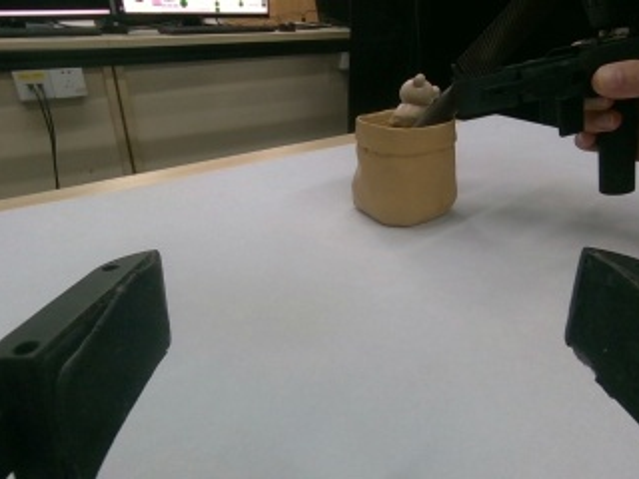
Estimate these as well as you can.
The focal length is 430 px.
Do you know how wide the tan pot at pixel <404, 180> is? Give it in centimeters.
7.4 centimeters
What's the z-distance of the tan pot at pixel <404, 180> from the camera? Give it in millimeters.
318 millimeters
